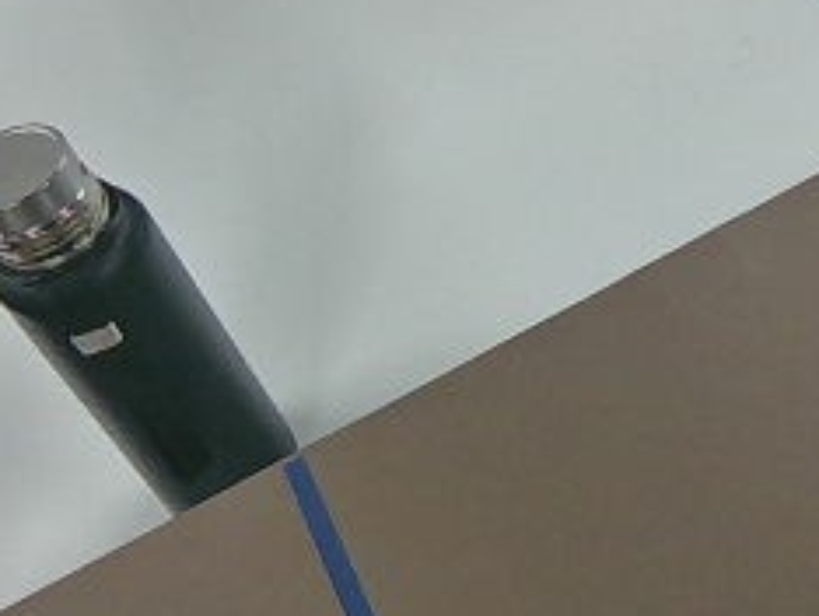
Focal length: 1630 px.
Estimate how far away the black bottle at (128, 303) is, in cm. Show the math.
Actual size ≈ 6.7 cm
Edges: (47, 358), (184, 267)
Size in the image = sqrt((184 - 47)^2 + (358 - 267)^2) = 164 px
Depth = focal length * actual size / size in the image = 1630 * 6.7 / 164 = 66.6 cm
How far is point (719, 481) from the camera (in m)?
0.63
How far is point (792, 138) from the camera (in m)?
0.89
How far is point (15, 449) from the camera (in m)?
0.86
